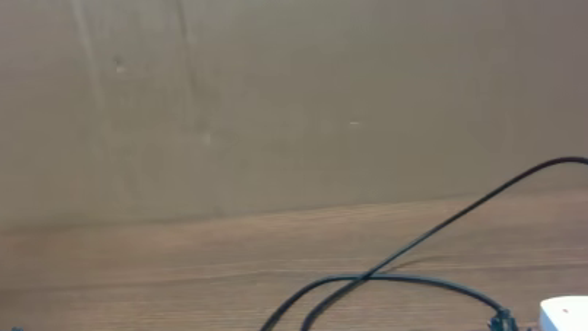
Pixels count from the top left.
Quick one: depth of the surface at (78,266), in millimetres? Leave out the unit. 577
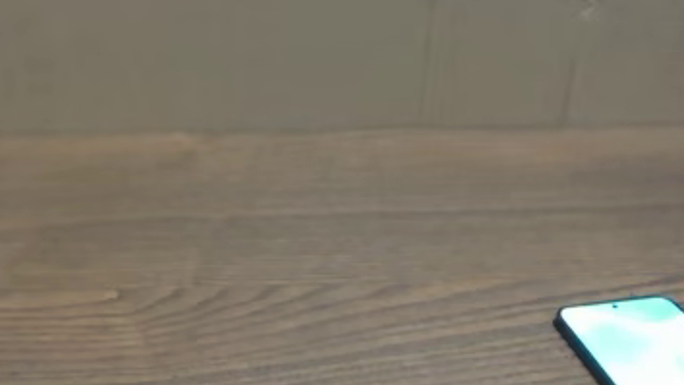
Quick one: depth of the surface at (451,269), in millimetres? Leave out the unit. 425
